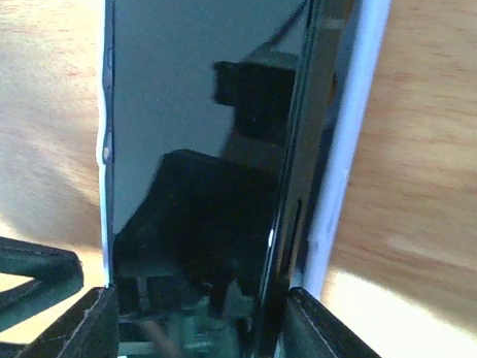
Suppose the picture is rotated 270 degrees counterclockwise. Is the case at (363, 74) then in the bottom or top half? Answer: Bottom
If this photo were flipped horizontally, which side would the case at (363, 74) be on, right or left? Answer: Left
